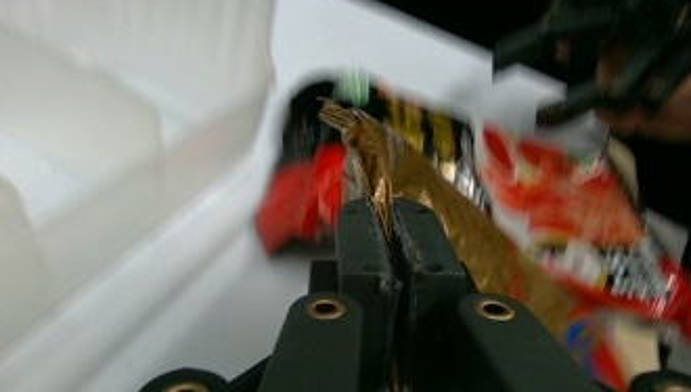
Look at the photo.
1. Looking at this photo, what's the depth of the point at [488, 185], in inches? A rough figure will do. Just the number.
11
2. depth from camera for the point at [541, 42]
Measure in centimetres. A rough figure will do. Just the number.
33
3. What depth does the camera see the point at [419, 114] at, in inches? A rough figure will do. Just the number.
11
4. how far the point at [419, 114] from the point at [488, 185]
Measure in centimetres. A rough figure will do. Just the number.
6
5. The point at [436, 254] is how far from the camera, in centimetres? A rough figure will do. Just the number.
8
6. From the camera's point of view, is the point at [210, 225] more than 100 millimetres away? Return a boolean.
true
